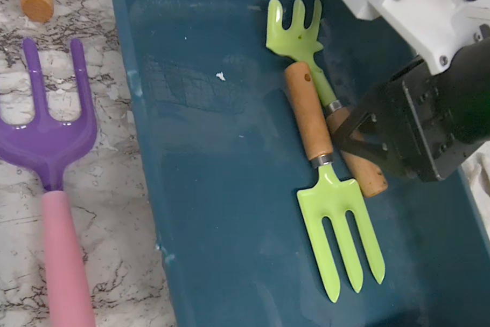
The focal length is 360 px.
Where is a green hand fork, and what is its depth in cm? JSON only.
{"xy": [336, 196], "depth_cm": 31.3}
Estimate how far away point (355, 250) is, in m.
0.310
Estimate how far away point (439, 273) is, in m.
0.305
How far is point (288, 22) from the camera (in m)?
0.343
